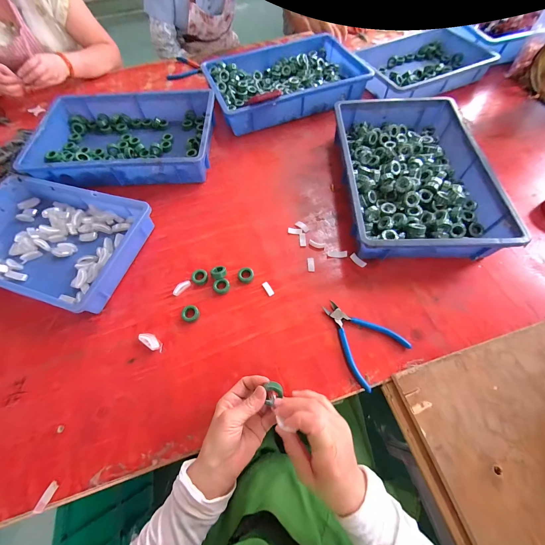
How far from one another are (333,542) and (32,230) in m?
0.79

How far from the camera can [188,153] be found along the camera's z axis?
65.4 centimetres

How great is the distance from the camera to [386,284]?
48.5 cm

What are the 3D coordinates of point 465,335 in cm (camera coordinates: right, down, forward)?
(33.4, 11.0, 43.8)

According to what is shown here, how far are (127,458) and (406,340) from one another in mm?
480

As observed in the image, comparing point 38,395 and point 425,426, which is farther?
point 38,395

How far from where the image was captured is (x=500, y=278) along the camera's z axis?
1.596 feet

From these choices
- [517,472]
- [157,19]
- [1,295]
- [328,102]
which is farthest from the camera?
[157,19]

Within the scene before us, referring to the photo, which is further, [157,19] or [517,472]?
[157,19]

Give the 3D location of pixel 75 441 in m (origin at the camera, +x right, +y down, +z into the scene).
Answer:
(-0.302, 0.260, 0.388)

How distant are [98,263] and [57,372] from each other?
0.667 ft

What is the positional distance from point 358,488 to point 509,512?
227 mm

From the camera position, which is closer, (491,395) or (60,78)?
(491,395)

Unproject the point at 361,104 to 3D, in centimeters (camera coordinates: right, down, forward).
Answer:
(22.4, -42.4, 64.0)

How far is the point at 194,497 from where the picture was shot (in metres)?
0.28

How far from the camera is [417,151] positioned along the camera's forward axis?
1.901 ft

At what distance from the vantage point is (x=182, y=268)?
0.52 m

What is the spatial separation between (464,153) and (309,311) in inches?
19.93

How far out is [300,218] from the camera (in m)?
0.56

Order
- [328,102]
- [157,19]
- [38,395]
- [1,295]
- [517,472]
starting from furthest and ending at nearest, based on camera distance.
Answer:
[157,19] > [328,102] > [1,295] > [38,395] > [517,472]

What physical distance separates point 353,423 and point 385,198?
462 mm

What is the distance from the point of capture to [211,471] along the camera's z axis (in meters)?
0.30

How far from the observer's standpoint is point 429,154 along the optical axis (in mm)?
571
